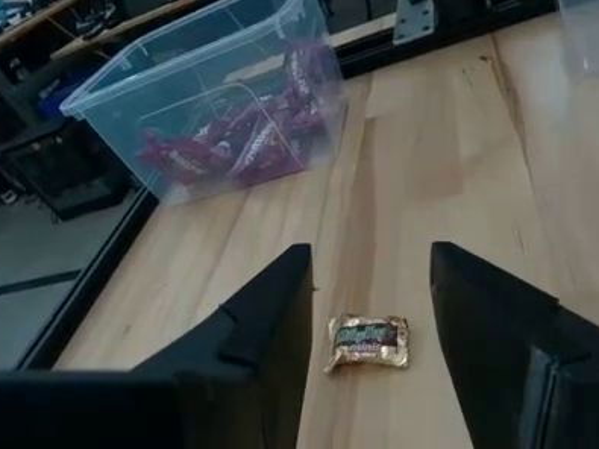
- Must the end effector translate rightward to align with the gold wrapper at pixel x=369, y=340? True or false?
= true
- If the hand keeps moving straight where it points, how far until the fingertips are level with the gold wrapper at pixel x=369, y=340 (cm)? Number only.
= 13.3
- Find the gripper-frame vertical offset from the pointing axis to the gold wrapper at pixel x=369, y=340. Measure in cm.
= down 12.4
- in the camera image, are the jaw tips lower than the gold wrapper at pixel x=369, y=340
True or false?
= false
